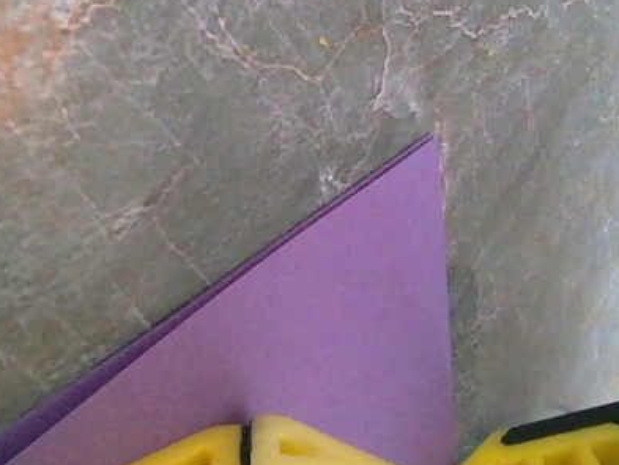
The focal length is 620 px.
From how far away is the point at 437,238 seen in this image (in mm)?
126

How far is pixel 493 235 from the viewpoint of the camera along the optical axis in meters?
0.149

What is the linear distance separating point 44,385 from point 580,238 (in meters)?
0.173

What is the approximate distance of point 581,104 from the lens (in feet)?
0.571

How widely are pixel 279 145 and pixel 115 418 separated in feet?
0.137

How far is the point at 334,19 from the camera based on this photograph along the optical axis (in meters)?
0.090

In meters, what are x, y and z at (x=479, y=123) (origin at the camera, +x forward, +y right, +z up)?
(0.131, 0.035, 0.023)

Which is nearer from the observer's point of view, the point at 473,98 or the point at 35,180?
the point at 35,180

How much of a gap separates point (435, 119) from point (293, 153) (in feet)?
0.128

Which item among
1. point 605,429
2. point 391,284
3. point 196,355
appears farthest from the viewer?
point 605,429

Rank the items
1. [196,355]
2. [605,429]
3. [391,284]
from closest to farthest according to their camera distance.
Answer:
[196,355], [391,284], [605,429]

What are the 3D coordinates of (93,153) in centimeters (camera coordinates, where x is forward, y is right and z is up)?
(6.5, -2.3, 0.8)

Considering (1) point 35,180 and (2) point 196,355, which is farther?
(2) point 196,355

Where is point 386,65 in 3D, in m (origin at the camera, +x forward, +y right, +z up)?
(0.102, 0.012, 0.027)

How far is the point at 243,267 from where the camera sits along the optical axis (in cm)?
8.7

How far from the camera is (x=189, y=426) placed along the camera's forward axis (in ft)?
0.275

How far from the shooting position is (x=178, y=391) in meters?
0.081

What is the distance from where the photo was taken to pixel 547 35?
147 mm

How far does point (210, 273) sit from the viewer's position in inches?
3.21

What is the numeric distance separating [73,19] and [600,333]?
232 mm

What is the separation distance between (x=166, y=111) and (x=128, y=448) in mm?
42

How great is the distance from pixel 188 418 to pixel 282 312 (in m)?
0.021

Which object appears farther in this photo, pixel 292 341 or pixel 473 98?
pixel 473 98
